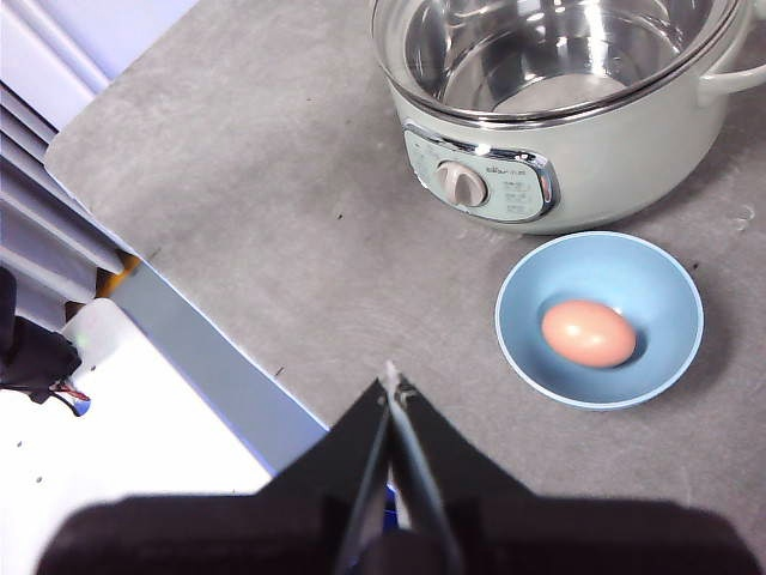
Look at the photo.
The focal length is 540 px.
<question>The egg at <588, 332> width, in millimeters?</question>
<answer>roughly 42 mm</answer>
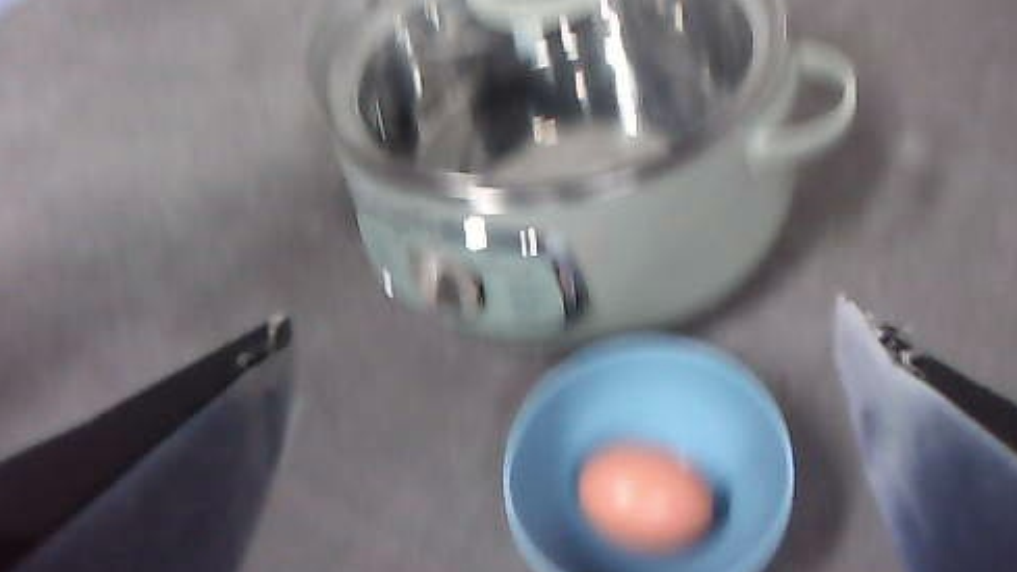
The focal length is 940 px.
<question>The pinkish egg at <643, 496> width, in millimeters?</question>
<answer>roughly 59 mm</answer>
